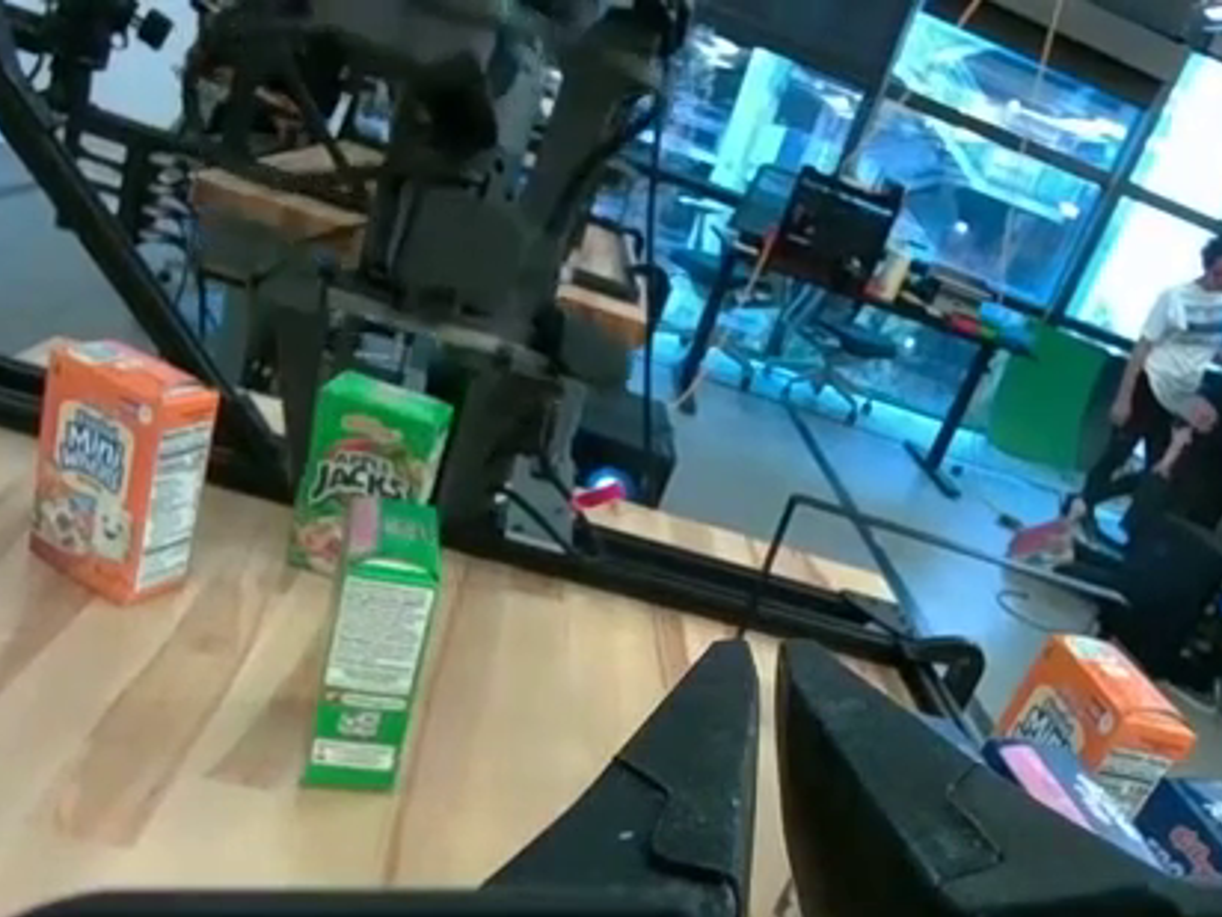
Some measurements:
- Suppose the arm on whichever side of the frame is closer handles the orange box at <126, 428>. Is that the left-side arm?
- Yes.
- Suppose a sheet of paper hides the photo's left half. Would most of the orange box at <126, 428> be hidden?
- Yes.
